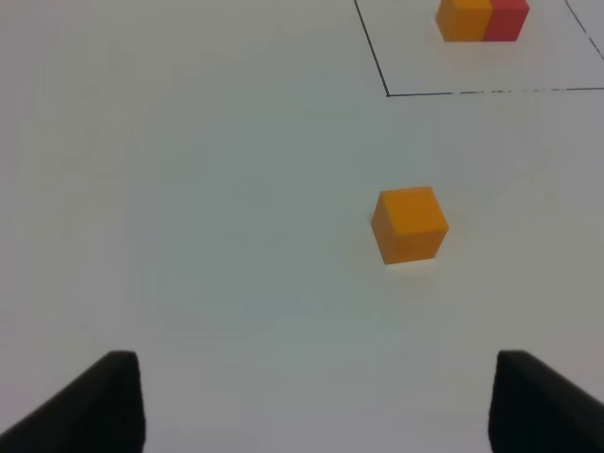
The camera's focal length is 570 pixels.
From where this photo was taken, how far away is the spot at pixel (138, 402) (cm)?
11.9 cm

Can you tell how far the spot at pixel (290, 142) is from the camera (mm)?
430 mm

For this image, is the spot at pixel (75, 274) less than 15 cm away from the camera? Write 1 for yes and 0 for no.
0

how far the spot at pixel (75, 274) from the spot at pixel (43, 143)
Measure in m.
0.109 m

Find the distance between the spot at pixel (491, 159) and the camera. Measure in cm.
44.5 cm

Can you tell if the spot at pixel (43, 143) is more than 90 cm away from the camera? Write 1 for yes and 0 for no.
0

